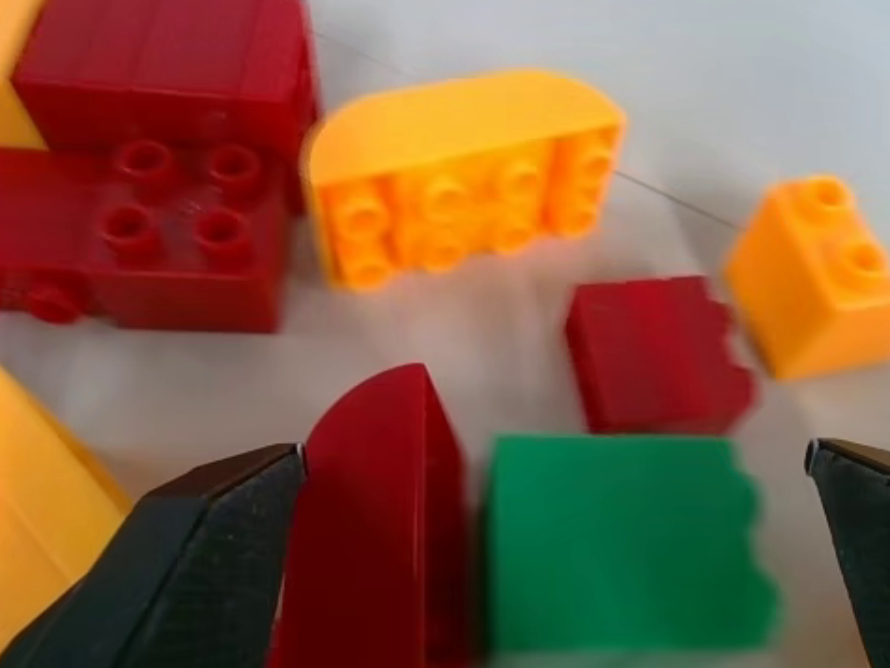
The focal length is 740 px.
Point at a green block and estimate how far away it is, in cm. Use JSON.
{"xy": [621, 571], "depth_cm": 9.8}
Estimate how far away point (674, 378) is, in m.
0.13
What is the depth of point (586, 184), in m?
0.14
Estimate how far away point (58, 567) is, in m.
0.09
